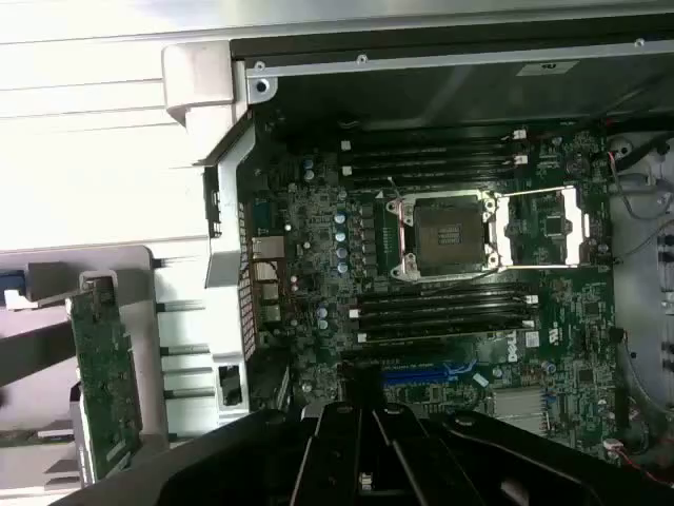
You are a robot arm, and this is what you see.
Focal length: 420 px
Query: How far is the gpu at pixel (105,370) from me, looking through this camera?
Result: Approximately 31.1 centimeters.
Query: How far is pixel (541,455) from me, looking through this camera?
Result: Approximately 8.8 centimeters.
Query: How far is pixel (608,307) from me, looking through this camera?
Result: Approximately 36.0 centimeters.
Query: How far is pixel (534,316) from me, looking through this camera?
Result: Approximately 35.7 centimeters.
Query: How far is pixel (559,219) from me, looking through this camera?
Result: Approximately 35.4 centimeters.
Query: How far is pixel (492,136) from me, looking through this camera?
Result: Approximately 35.0 centimeters.
